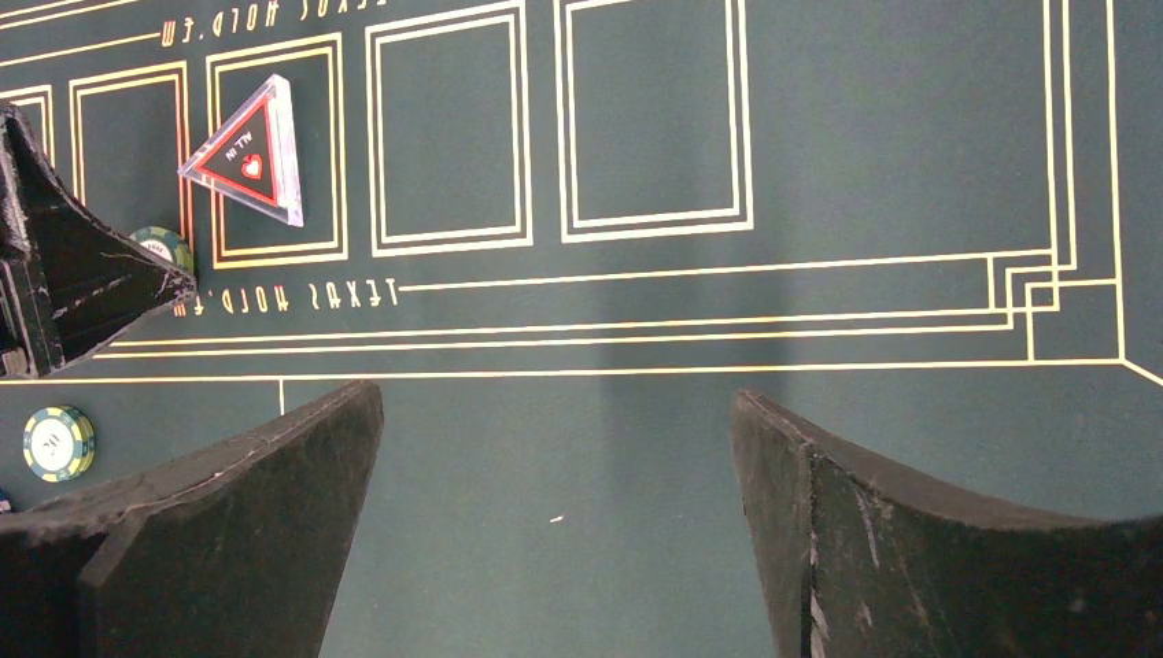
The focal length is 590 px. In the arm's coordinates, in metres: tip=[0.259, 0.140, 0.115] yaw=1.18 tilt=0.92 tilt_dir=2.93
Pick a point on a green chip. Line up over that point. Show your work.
Green chip: pixel (58, 431)
Where the gripper would land: (620, 373)
Offset right in the picture ≈ -0.303 m
Offset up in the picture ≈ -0.033 m
Picture right, in the arm's axes = (cos(yaw), sin(yaw)) = (cos(1.18), sin(1.18)) = (0.381, 0.925)
Picture up, in the arm's axes = (-sin(yaw), cos(yaw)) = (-0.925, 0.381)
Move = offset right × picture right + offset up × picture up = -0.303 × (0.381, 0.925) + (-0.033) × (-0.925, 0.381) = (-0.085, -0.293) m
New position = tip + move = (0.259, 0.140) + (-0.085, -0.293) = (0.174, -0.153) m
Distance to move = √((-0.085)² + (-0.293)²) = 0.305 m
Lined up to begin with (within 0.02 m)? 0.305 ≥ 0.02, so no
